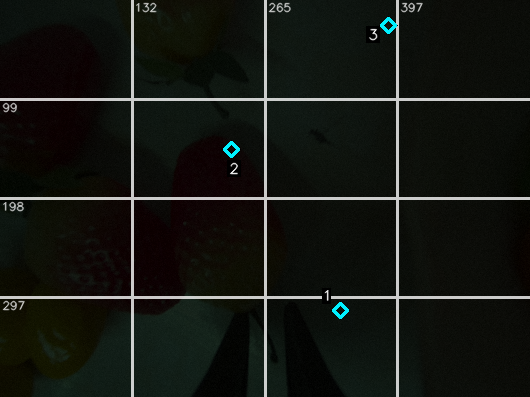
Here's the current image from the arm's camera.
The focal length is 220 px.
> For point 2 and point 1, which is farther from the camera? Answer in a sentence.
That would be point 1.
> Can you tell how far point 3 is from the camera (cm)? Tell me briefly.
Roughly 9.5 cm.
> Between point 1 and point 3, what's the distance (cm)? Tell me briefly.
Around 12.0 cm.
